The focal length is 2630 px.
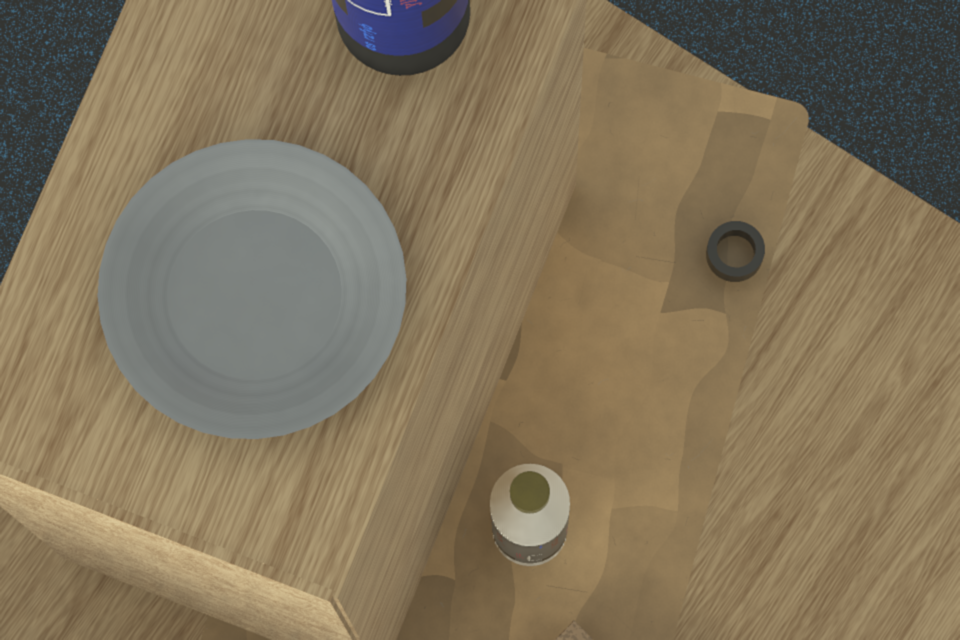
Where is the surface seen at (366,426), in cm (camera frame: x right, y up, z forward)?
(-7.1, -6.7, 164.9)

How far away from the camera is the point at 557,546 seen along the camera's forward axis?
2078mm

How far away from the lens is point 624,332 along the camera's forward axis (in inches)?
85.21

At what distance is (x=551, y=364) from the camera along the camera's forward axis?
2159 mm

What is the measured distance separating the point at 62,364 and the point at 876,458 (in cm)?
75.8

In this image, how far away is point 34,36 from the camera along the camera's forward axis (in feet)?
9.596

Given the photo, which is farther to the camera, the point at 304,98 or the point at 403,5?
the point at 304,98

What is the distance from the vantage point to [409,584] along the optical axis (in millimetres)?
2046

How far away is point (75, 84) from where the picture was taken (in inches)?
114.60

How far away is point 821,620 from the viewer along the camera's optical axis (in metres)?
2.107

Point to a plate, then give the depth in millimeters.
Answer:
(252, 289), 1667 millimeters

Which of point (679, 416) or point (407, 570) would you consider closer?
point (407, 570)

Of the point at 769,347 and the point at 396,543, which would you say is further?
the point at 769,347

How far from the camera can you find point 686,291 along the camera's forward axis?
217.1cm

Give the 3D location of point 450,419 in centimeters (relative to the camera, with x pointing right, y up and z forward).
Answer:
(-2.1, -7.2, 189.5)

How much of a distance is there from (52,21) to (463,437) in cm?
108.8

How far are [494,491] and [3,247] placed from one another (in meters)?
1.037

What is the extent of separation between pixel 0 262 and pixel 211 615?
2.856 ft
